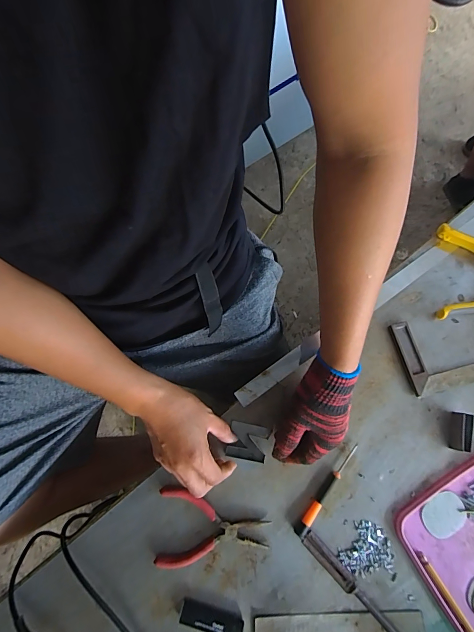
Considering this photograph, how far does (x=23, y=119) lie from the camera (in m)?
0.192

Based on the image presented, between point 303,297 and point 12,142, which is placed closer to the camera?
point 12,142

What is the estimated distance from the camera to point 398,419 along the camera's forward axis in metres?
0.495

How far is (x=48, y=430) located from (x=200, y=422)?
0.238 meters

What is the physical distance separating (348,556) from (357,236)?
417mm

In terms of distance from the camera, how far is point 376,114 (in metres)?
0.252

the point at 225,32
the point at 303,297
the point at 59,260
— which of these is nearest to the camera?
the point at 225,32

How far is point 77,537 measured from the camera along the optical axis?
444 mm

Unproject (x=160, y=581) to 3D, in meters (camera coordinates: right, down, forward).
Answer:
(-0.099, 0.343, 0.435)

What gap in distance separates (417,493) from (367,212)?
1.328 feet

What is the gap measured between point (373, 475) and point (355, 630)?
0.611 feet

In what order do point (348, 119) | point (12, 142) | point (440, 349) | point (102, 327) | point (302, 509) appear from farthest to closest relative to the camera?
point (440, 349), point (302, 509), point (102, 327), point (348, 119), point (12, 142)

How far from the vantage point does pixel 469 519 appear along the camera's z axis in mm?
464

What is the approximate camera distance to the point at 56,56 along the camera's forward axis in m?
0.168

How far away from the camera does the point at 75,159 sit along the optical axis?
0.728 feet

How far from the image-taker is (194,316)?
46.1 cm

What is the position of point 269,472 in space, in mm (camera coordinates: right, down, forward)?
(46, 219, 472)

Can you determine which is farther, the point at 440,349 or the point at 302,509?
the point at 440,349

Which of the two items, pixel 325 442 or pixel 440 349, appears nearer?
pixel 325 442

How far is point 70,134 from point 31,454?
44.8cm

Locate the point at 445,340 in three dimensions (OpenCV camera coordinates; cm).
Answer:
(32.9, 3.8, 53.2)

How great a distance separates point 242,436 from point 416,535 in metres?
0.268

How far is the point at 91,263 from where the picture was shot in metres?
0.323
